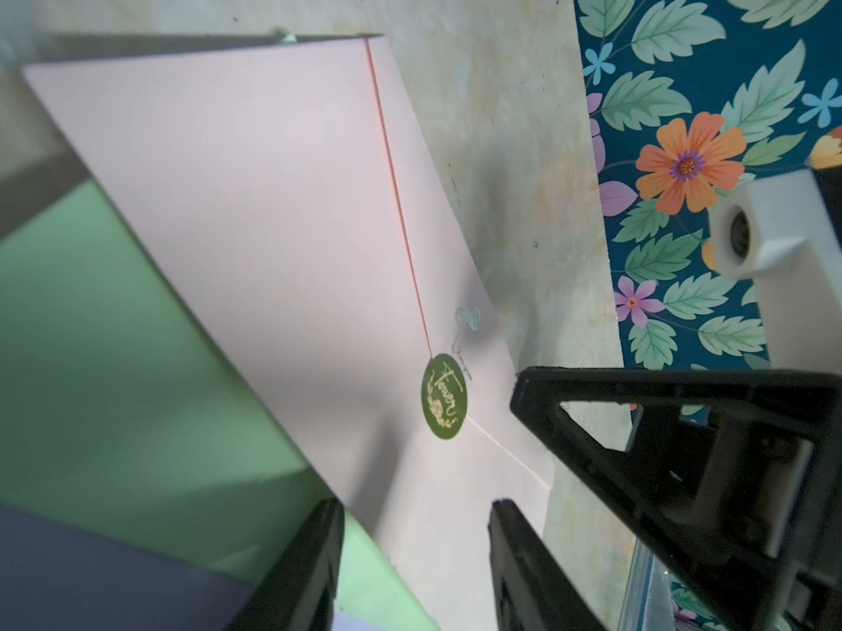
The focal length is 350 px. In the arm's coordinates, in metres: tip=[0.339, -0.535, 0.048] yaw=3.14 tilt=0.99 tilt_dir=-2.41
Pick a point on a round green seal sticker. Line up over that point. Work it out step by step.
Round green seal sticker: at (443, 396)
Spot straight below the gripper: (422, 516)
Offset right in the picture ≈ 0.041 m
Offset up in the picture ≈ 0.025 m
Picture right, in the arm's axes = (cos(yaw), sin(yaw)) = (cos(3.14), sin(3.14)) = (-1.000, 0.002)
Picture up, in the arm's axes = (-sin(yaw), cos(yaw)) = (-0.002, -1.000)
Move = offset right × picture right + offset up × picture up = 0.041 × (-1.000, 0.002) + 0.025 × (-0.002, -1.000) = (-0.041, -0.025) m
Goal = tip + move = (0.339, -0.535) + (-0.041, -0.025) = (0.298, -0.560) m
Length of the move = √((-0.041)² + (-0.025)²) = 0.048 m
Lined up before the move (within 0.02 m)? 0.048 ≥ 0.02, so no
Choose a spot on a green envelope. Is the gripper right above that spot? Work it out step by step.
Green envelope: at (68, 355)
Spot straight below the gripper: (422, 516)
Offset right in the picture ≈ -0.070 m
Offset up in the picture ≈ 0.040 m
Picture right, in the arm's axes = (cos(yaw), sin(yaw)) = (cos(3.14), sin(3.14)) = (-1.000, 0.002)
Picture up, in the arm's axes = (-sin(yaw), cos(yaw)) = (-0.002, -1.000)
Move = offset right × picture right + offset up × picture up = -0.070 × (-1.000, 0.002) + 0.040 × (-0.002, -1.000) = (0.070, -0.040) m
Goal = tip + move = (0.339, -0.535) + (0.070, -0.040) = (0.409, -0.575) m
Length of the move = √(0.070² + (-0.040)²) = 0.081 m
Lined up (within 0.02 m)? 0.081 ≥ 0.02, so no
